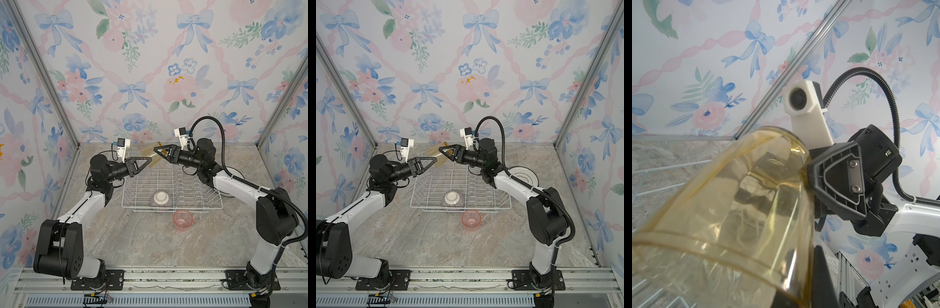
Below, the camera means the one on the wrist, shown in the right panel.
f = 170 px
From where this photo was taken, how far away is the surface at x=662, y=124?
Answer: 54.7 centimetres
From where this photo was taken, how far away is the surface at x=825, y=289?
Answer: 6.3 centimetres
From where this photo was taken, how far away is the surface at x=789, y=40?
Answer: 67.9 centimetres
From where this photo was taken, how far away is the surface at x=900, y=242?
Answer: 70.2 centimetres
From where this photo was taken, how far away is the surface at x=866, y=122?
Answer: 71.3 centimetres
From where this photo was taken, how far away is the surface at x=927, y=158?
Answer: 63.5 centimetres
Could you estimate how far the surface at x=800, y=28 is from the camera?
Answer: 67.4 centimetres
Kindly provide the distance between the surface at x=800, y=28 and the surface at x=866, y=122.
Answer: 43.6 centimetres
